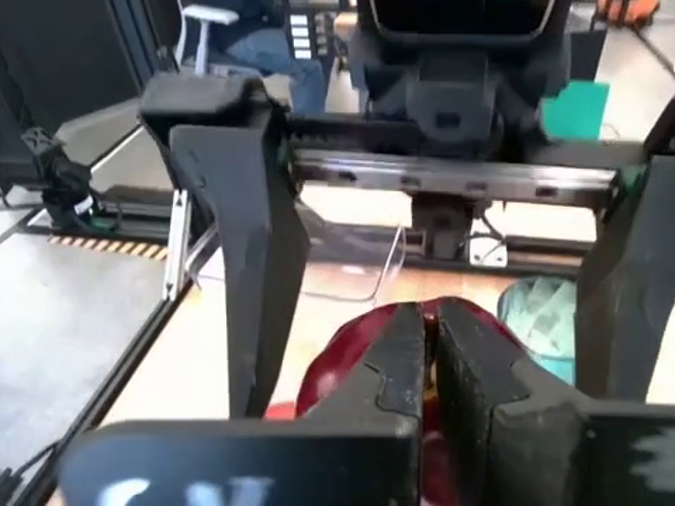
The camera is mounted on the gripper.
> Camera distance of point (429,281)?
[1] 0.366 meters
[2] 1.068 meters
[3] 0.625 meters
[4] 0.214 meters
[3]
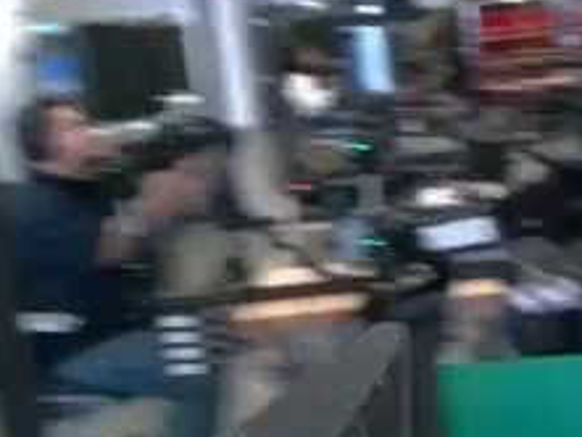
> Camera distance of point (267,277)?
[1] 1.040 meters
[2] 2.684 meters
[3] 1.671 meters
[2]
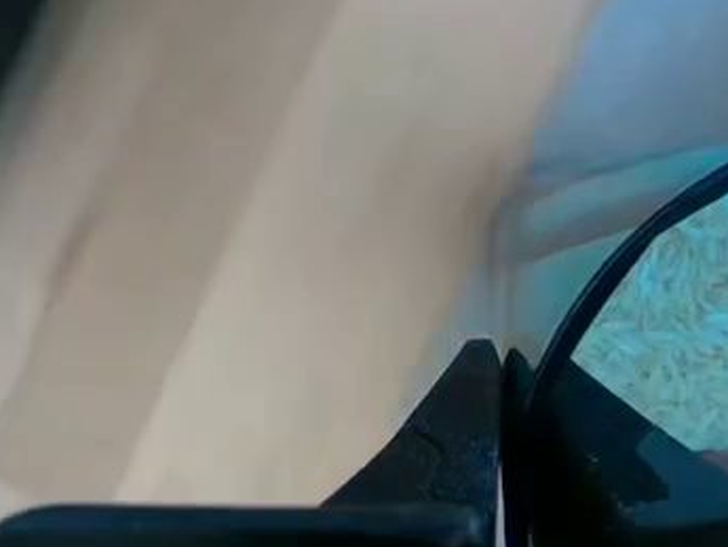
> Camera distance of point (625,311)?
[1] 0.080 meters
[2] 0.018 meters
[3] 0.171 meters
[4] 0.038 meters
[3]
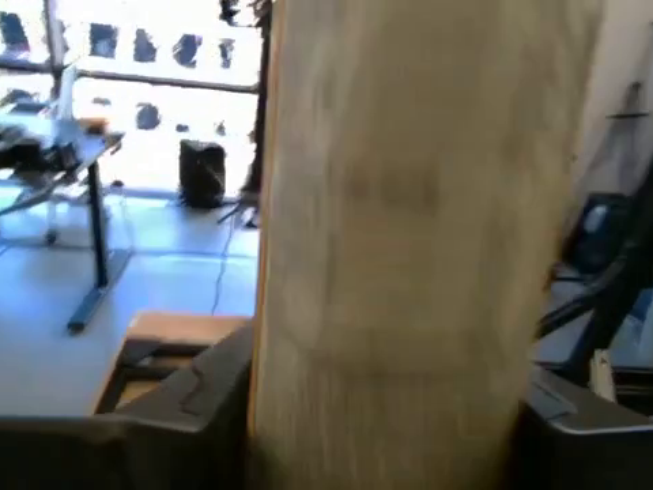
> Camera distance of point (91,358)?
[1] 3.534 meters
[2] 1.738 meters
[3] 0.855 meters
[2]
